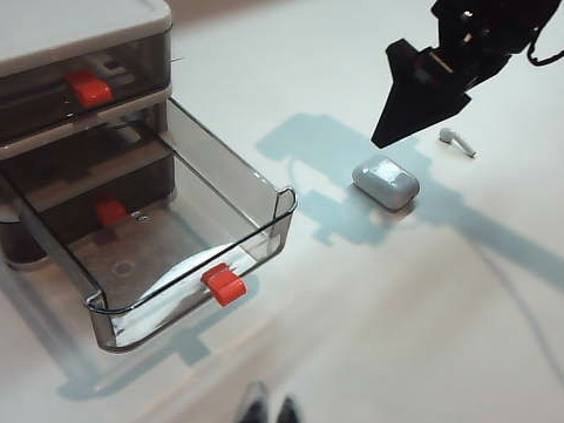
- Which object, point column 156, row 411 or point column 489, row 281, has more distance to the camera?
- Point column 489, row 281.
- Which object, point column 525, row 339 or point column 192, row 398, has more distance to the camera?
- Point column 525, row 339.
- Which object, point column 259, row 280 or point column 213, row 382, has more distance to the camera?
- Point column 259, row 280.
